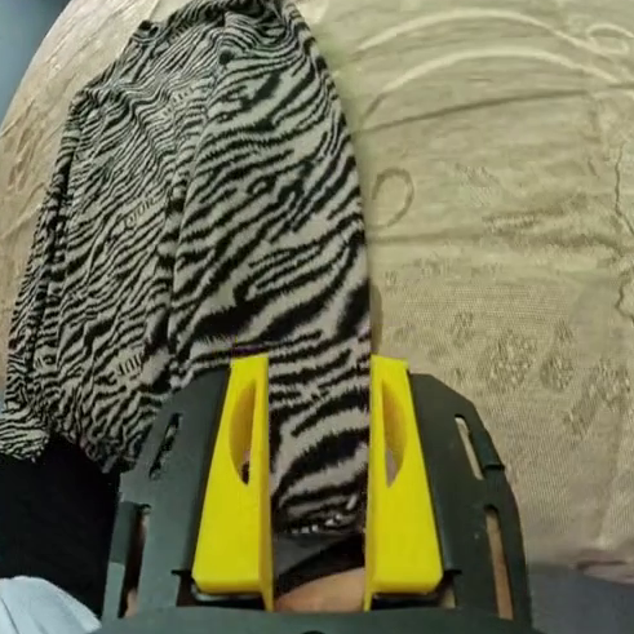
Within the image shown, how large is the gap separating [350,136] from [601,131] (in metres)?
0.173

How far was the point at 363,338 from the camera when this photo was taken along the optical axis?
0.239m

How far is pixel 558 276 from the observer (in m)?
0.169

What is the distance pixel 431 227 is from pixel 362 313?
7.1 cm

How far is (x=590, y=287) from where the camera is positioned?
0.159m

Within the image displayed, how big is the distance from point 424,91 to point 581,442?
24.6 centimetres

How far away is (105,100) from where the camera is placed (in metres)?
0.485

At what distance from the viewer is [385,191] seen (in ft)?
0.785

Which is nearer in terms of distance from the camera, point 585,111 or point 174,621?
point 174,621

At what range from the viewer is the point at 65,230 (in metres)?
0.474

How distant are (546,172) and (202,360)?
0.274 m

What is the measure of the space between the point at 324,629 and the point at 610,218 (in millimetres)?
226

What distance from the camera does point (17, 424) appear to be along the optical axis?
51.4 centimetres

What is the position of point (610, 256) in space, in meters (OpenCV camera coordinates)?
(0.155, -0.039, 0.156)

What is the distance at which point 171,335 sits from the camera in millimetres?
293

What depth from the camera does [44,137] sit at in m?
0.664

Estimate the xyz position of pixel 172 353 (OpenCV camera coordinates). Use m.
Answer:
(-0.124, 0.028, 0.294)

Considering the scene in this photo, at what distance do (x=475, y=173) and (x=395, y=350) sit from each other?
12.2 cm

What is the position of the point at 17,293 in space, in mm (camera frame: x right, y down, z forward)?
(-565, -69, 554)
